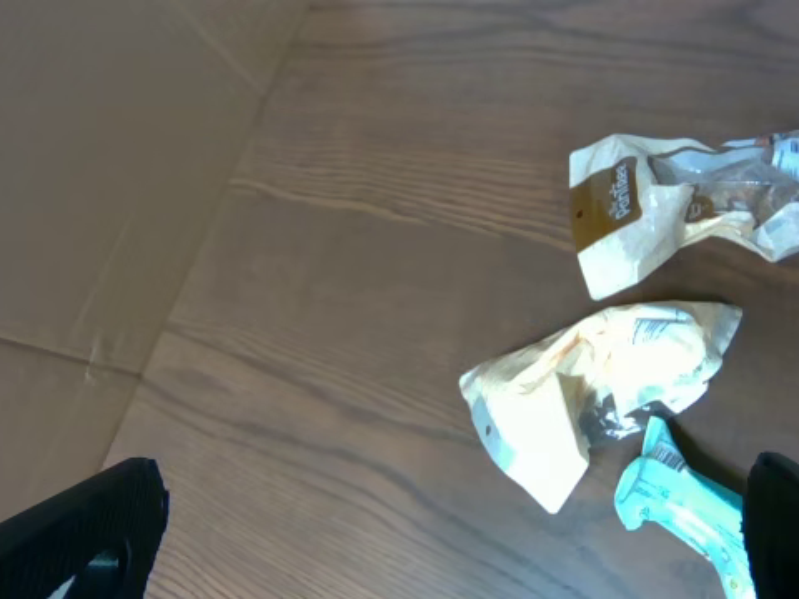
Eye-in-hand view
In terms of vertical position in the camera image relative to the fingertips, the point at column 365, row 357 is further up.
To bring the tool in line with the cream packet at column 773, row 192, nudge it right.
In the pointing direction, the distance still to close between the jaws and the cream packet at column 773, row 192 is 30.2 cm.
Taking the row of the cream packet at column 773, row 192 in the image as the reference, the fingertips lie below it.
